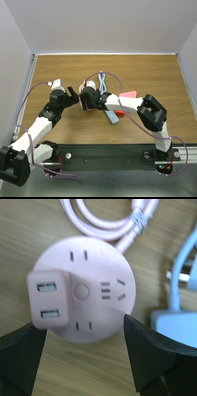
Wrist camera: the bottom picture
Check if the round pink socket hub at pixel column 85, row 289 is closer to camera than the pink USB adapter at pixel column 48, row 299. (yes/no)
No.
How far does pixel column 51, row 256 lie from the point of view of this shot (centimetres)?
Maybe 14.5 centimetres.
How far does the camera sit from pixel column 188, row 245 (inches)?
Close to 5.6 inches.
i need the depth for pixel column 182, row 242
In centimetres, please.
Somewhere near 17.0 centimetres.
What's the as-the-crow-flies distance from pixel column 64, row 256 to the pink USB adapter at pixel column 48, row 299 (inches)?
I'd say 2.2 inches.
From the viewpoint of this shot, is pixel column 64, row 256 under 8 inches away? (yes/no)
Yes.
